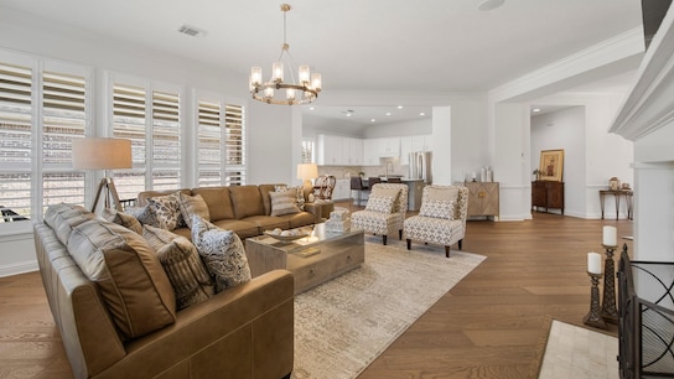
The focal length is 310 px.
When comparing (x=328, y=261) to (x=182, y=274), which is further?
(x=328, y=261)

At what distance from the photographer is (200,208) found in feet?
11.8

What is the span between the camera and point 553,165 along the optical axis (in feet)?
25.5

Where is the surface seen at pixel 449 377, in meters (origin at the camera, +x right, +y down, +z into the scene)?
(0.60, 1.02, 1.78)

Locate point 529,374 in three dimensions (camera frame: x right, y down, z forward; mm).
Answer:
(1036, 1002, 1794)

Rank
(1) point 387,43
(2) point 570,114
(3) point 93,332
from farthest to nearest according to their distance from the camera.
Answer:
(2) point 570,114 > (1) point 387,43 > (3) point 93,332

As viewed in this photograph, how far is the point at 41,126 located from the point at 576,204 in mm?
9519

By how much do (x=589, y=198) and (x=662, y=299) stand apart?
6.49 metres

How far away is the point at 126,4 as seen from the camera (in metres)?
2.98

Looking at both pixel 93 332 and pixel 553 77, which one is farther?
pixel 553 77

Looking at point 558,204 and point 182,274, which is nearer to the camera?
point 182,274

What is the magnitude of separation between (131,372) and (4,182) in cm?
354

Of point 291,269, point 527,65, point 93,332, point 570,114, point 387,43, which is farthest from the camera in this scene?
point 570,114

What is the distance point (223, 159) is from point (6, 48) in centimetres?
275

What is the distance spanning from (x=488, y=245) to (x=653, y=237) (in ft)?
7.71

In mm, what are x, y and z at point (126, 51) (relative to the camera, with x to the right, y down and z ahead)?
(-2804, -1840, 3957)

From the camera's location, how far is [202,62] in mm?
4673

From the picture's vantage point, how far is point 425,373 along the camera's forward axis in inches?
71.2

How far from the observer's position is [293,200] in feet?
15.1

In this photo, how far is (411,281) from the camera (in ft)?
10.4

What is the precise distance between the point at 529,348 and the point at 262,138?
192 inches

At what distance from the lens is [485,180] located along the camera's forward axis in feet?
22.2

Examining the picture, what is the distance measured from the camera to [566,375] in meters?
1.79
